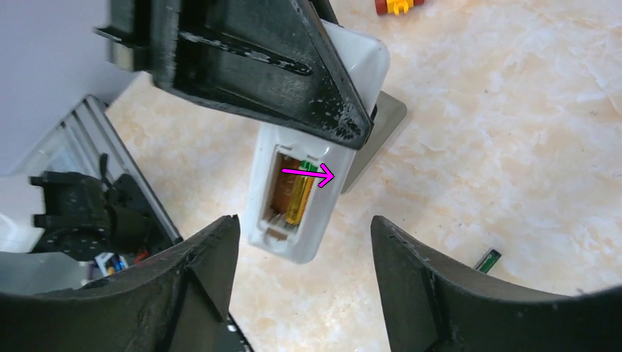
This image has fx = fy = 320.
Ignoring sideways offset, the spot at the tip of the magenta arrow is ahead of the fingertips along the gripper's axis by 2 centimetres.
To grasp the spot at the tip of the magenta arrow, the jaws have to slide right.
